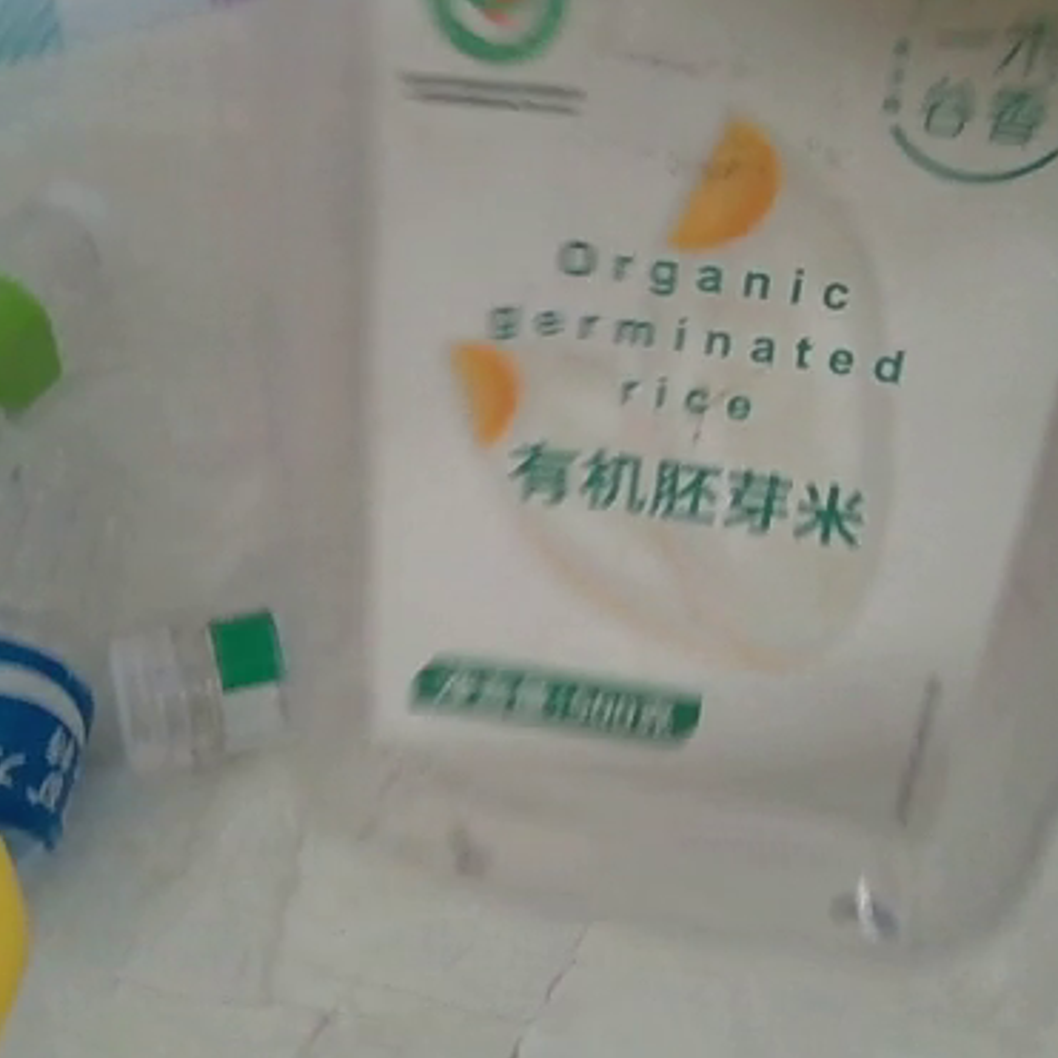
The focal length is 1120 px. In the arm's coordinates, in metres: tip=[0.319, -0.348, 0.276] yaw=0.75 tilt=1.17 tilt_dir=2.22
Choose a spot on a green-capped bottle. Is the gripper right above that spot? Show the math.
Green-capped bottle: pixel (203, 688)
Spot straight below the gripper: below the image
Gap right in the image: about -0.058 m
Gap up in the image: about 0.124 m
Image right, in the arm's axes = (cos(yaw), sin(yaw)) = (cos(0.75), sin(0.75)) = (0.732, 0.682)
Image up, in the arm's axes = (-sin(yaw), cos(yaw)) = (-0.682, 0.732)
Move = gap right * image right + gap up * image up = -0.058 * (0.732, 0.682) + 0.124 * (-0.682, 0.732) = (-0.127, 0.051) m
Goal = tip + move = (0.319, -0.348) + (-0.127, 0.051) = (0.192, -0.297) m
Distance to move = sqrt((-0.127)^2 + 0.051^2) = 0.137 m
Lined up (within 0.02 m)? 0.137 >= 0.02, so no
